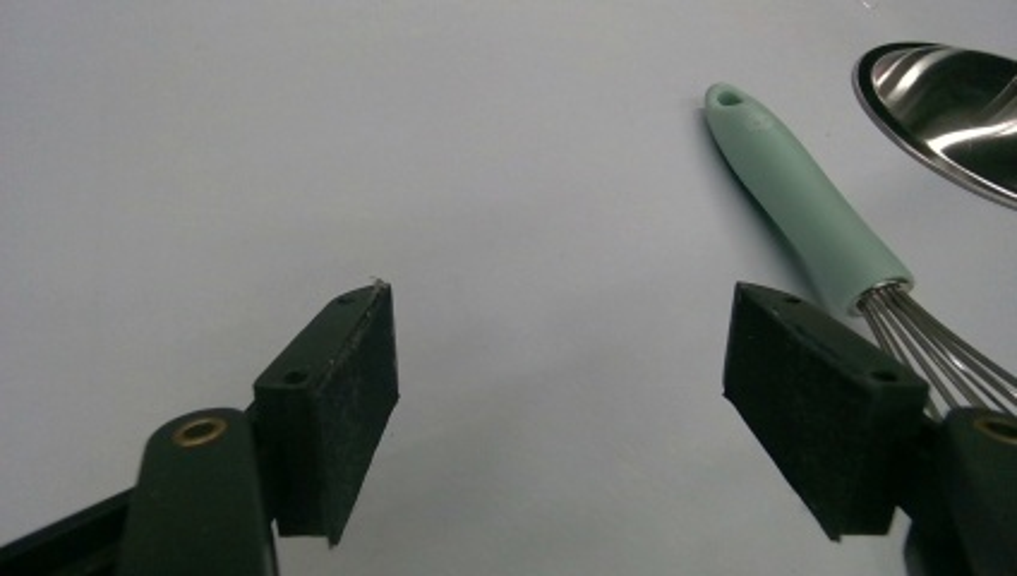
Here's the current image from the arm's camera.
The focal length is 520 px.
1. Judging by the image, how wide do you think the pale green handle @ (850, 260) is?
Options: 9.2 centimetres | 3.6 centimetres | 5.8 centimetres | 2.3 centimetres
2.3 centimetres
